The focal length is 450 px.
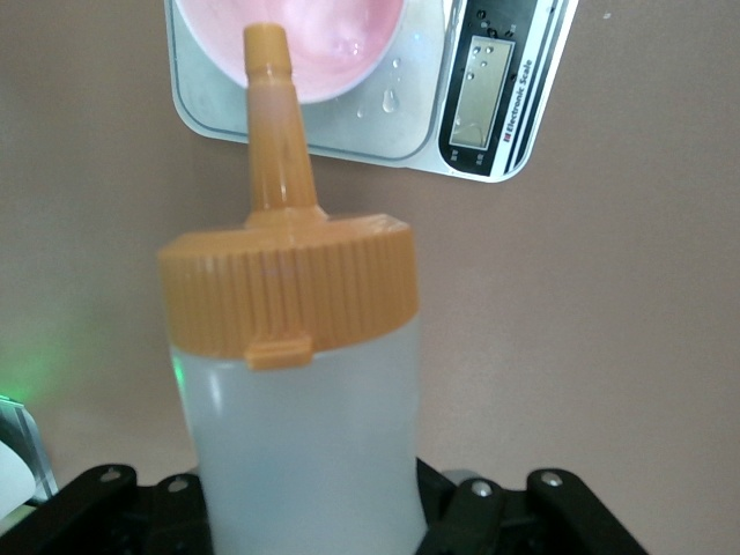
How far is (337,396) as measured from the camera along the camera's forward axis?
0.079 meters

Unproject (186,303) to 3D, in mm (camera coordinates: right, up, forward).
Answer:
(-32, -4, 77)

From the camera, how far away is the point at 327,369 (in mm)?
76

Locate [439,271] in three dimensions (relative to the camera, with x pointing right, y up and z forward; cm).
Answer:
(4.7, 0.6, 31.3)

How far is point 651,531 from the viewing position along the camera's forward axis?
412 mm

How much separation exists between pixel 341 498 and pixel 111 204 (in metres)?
0.320

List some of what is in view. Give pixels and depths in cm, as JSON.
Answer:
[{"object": "sauce", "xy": [304, 394], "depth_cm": 7.6}, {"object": "cup", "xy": [295, 47], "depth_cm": 21.3}]

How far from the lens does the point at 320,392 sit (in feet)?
0.253

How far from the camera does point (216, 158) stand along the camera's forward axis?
296 millimetres

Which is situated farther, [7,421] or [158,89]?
[7,421]

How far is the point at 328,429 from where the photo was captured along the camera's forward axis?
8.0 cm

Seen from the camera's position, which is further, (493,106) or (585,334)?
(585,334)

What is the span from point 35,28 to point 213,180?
0.440 feet

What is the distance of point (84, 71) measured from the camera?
0.921 ft

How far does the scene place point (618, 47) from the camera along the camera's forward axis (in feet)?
0.765

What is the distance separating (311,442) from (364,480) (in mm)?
16

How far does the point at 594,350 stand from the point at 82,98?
1.290ft

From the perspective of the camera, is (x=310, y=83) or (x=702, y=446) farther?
(x=702, y=446)
